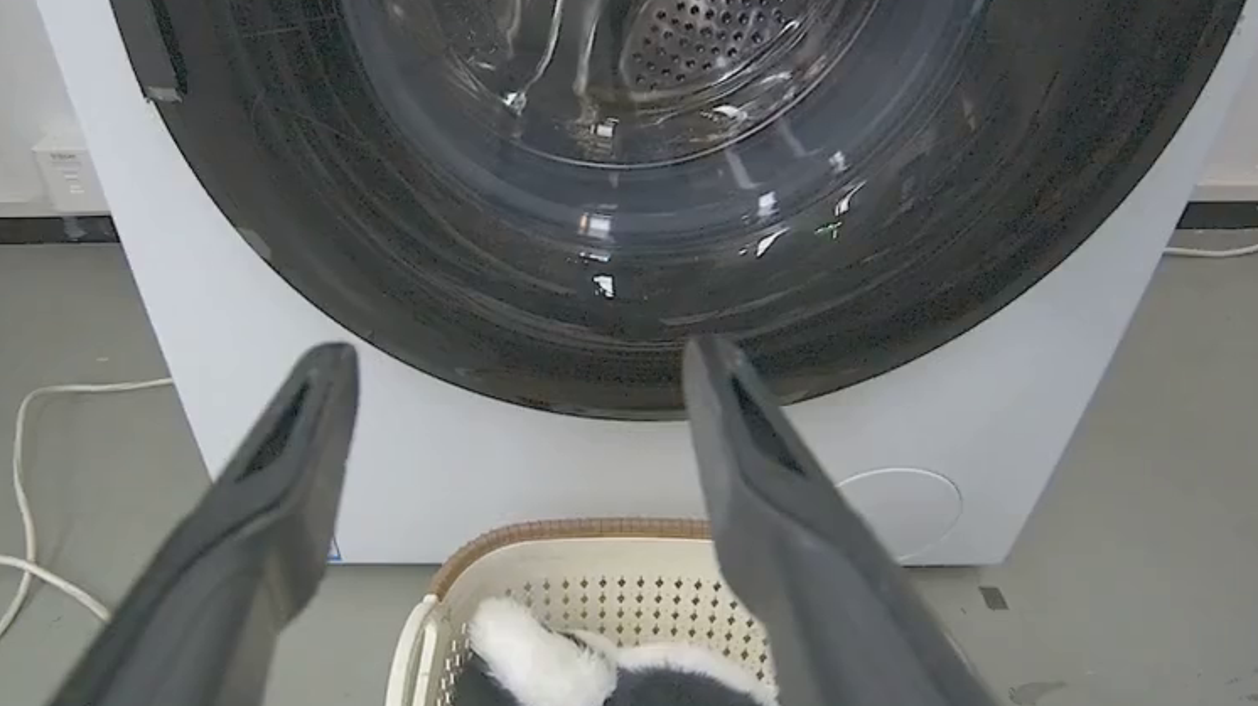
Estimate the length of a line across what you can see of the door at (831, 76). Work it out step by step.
Physical size ≈ 47.6 cm
Edges: (137, 76), (1206, 76)
Size in the image = 1206 - 137 = 1069 px
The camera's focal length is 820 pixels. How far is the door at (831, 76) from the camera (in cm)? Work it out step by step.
Distance = focal length × physical size / size in the image = 820 × 47.6 / 1069 = 36.5 cm
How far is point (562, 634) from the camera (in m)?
0.53
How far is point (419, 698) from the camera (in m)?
0.46
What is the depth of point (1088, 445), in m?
0.77
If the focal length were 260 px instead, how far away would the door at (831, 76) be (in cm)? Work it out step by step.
Distance = focal length × physical size / size in the image = 260 × 47.6 / 1069 = 11.6 cm
